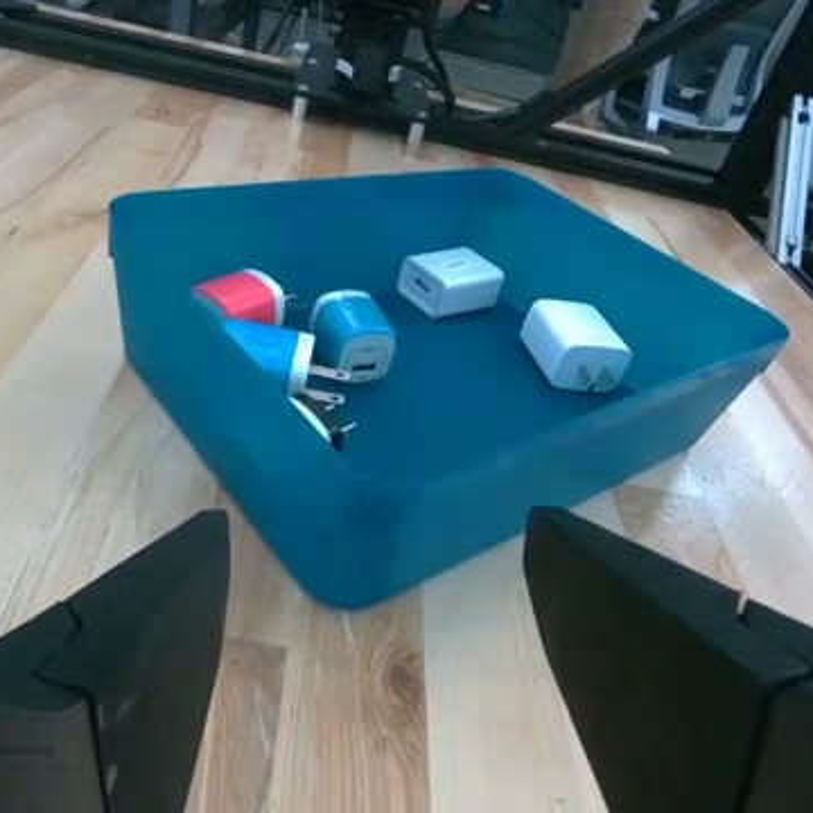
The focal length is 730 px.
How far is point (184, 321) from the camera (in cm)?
25.8
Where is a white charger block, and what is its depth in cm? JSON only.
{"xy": [579, 351], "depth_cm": 36.0}
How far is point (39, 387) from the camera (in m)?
0.303
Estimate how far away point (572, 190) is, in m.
0.654
